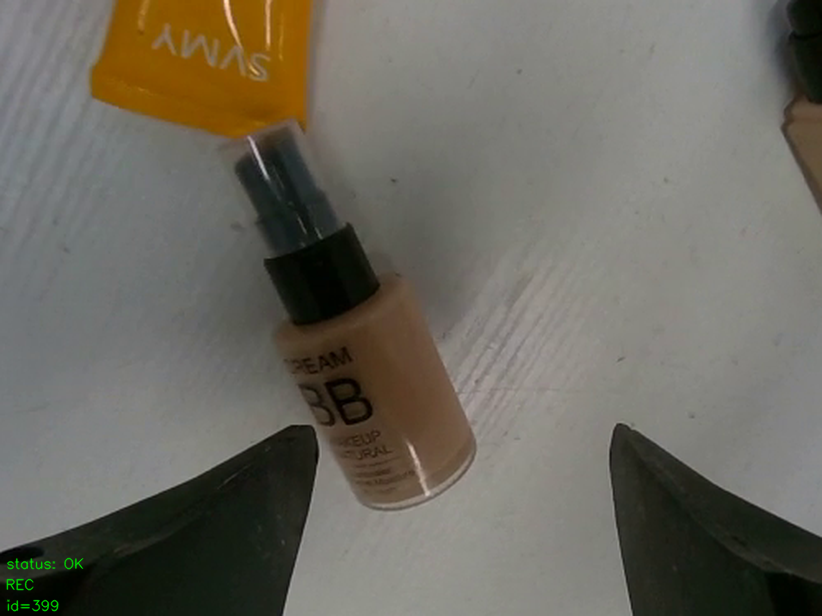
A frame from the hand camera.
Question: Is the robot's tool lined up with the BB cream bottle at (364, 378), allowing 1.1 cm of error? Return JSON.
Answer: {"result": false}

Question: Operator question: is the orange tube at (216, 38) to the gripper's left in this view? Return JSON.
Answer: {"result": true}

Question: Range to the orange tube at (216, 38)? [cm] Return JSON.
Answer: {"result_cm": 13.6}

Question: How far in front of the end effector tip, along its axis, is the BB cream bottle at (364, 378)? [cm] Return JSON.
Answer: {"result_cm": 1.0}

